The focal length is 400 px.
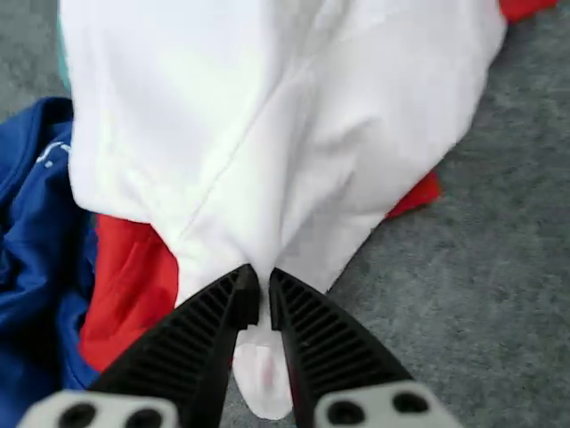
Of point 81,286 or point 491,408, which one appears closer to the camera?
point 81,286

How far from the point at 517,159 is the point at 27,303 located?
0.811 ft

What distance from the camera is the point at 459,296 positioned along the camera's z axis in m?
0.240

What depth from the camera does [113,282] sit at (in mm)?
159

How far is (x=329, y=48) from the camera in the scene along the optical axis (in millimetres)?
157

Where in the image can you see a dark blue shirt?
[36, 224]

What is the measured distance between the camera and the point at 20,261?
162mm

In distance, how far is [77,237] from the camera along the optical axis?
178 mm

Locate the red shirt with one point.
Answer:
[126,285]

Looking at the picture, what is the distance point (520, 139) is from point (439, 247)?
2.82 inches

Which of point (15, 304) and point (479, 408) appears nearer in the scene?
point (15, 304)

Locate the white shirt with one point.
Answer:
(285, 117)

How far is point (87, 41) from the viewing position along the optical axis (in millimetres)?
158

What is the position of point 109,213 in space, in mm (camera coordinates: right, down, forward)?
(-63, 2, 156)

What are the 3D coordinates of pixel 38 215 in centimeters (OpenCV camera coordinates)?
(-9.2, 0.2, 16.0)

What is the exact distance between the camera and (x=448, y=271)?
0.237 m

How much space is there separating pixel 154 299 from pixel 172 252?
0.066 ft

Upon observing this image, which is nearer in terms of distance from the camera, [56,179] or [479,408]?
[56,179]

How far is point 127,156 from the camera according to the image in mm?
158

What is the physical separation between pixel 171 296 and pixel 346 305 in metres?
0.118
